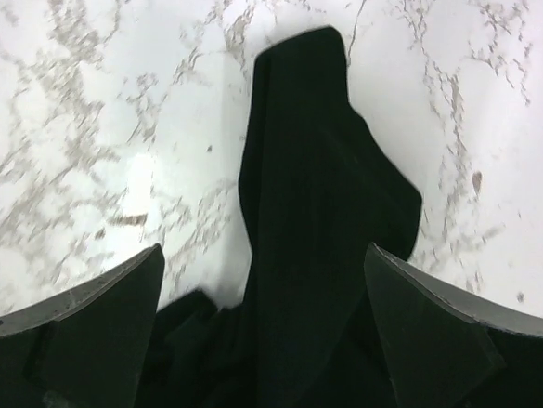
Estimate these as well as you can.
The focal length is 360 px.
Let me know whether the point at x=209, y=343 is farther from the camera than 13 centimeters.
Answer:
Yes.
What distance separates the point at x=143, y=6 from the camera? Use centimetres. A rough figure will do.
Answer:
22 centimeters, roughly.
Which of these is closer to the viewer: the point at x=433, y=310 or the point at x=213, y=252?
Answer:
The point at x=433, y=310 sits closer.
